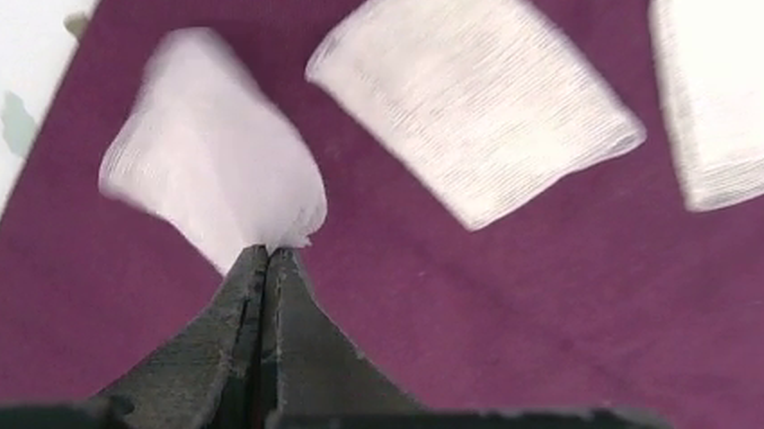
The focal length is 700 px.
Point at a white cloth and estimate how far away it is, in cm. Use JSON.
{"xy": [457, 76], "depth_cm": 17.2}
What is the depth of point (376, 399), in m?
0.074
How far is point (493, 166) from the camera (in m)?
0.181
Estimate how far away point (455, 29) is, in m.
0.167
